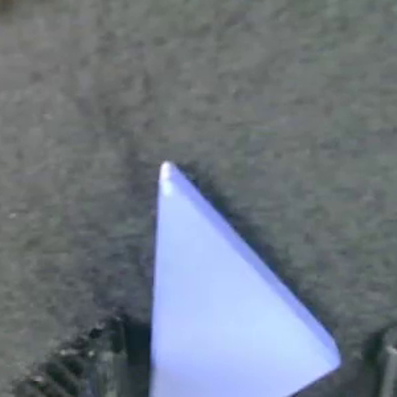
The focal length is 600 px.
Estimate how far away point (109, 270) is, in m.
0.112
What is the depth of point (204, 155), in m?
0.101
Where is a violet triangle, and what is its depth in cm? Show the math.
Location: (224, 318)
Edges: (151, 318), (323, 326)
Size in pixels = sqrt((323 - 151)^2 + (326 - 318)^2) = 172 px
Real size: about 3.2 cm
Depth = focal length * real size / size in pixels = 600 * 3.2 / 172 = 11.2 cm
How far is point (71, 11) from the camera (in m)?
0.091
